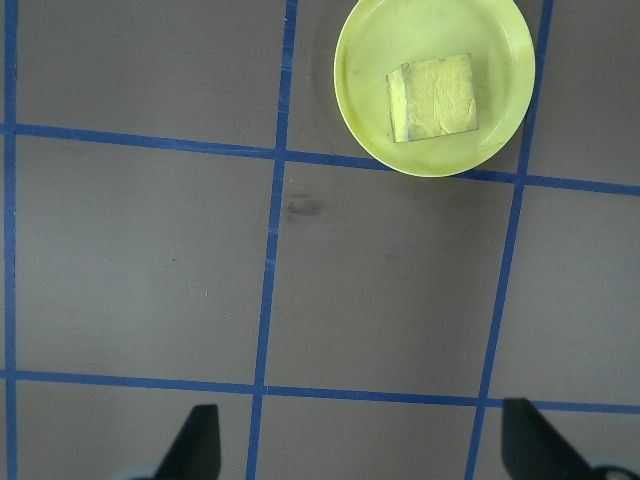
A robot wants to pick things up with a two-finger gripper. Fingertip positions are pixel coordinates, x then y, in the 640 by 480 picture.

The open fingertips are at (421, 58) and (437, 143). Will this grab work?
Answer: Yes

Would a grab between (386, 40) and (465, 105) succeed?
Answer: No

